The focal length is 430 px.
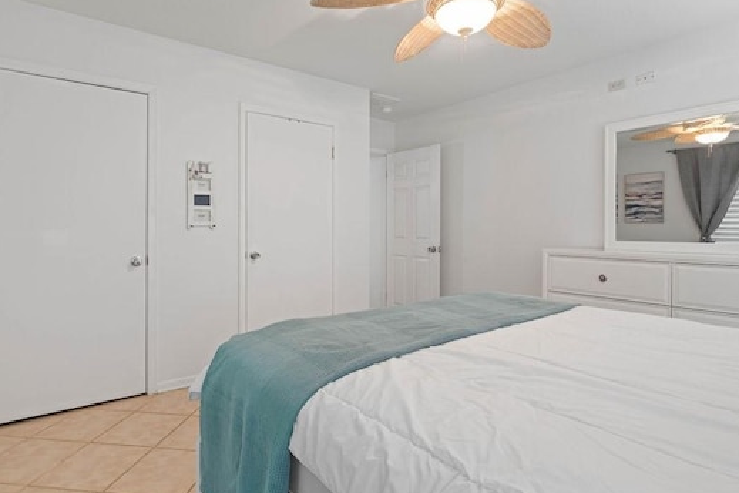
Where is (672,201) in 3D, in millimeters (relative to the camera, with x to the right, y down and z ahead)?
(2035, -305, 3004)

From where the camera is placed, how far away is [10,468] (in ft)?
6.47

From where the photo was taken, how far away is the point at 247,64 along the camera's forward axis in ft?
10.6

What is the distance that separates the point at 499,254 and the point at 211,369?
3.22 meters

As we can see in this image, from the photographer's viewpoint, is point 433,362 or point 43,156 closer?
point 433,362

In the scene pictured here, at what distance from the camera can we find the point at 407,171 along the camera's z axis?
487 cm

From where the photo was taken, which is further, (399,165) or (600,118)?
(399,165)

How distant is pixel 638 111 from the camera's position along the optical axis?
3.18 metres

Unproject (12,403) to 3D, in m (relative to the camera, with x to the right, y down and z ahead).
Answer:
(-2.04, 0.90, 2.40)

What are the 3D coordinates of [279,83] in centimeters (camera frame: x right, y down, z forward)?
(-72, -131, 341)

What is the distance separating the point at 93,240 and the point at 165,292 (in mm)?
562

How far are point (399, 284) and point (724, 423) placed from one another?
13.8 ft

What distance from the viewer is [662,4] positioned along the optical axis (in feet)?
8.29

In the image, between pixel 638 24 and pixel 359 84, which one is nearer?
pixel 638 24

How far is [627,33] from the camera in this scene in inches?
113

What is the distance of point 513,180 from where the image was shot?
3985mm

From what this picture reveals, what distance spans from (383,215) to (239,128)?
7.73 ft

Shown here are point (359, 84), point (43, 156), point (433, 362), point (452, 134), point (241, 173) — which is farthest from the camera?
point (452, 134)

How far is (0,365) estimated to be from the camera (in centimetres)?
236

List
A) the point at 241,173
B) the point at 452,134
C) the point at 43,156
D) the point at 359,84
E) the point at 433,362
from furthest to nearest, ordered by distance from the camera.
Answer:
the point at 452,134, the point at 359,84, the point at 241,173, the point at 43,156, the point at 433,362

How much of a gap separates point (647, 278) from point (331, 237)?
2308 mm

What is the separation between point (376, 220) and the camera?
17.2 feet

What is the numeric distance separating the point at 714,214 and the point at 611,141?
0.83 metres
